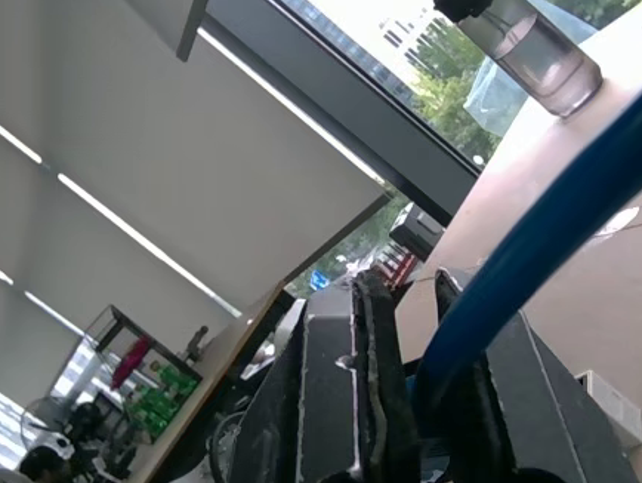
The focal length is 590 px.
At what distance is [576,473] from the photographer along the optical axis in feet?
0.19

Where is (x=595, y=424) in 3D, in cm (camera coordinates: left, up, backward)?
(-3.0, -2.0, -6.3)

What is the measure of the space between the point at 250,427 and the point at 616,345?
290 mm

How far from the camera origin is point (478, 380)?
6.7 centimetres

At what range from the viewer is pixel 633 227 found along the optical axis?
0.35 m

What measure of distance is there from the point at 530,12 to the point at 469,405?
2.105ft

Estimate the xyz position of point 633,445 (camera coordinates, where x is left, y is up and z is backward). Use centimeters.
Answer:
(-13.6, -8.8, -24.9)

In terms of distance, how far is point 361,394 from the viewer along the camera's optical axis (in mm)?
65

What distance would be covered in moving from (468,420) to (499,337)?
11 millimetres

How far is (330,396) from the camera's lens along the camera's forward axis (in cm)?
6.5

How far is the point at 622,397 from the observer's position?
26.3 centimetres

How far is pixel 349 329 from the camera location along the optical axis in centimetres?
7.5

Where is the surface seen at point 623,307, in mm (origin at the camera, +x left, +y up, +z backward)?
(-167, -36, -317)

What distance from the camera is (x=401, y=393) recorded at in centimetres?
6.6

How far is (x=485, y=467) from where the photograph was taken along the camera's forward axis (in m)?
0.06
